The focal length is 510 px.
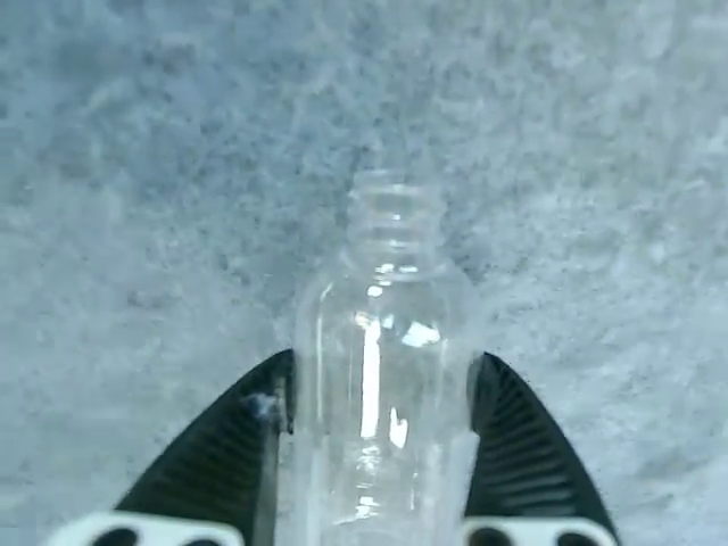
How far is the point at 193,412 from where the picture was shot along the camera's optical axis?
14.9cm

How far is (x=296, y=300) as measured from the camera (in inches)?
5.10

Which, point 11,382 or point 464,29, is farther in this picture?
point 11,382

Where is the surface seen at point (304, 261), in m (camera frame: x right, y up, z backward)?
(-0.018, 0.003, -0.126)

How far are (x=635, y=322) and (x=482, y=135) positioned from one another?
6.2 centimetres

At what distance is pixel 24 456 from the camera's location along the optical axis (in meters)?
0.161

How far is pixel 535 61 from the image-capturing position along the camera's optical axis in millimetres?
105

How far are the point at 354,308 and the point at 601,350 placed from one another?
0.065 metres

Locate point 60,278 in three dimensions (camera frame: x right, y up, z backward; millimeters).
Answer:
(-81, -1, -133)

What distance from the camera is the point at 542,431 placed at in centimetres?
9.6

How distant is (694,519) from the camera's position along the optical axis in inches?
6.13

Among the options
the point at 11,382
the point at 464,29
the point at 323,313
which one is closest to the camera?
the point at 464,29

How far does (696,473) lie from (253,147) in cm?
15.2

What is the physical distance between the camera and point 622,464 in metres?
0.148

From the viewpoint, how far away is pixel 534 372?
0.450 ft

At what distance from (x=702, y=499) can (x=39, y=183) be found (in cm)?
20.0

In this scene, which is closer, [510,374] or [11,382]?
[510,374]

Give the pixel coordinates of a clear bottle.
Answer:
(382, 317)
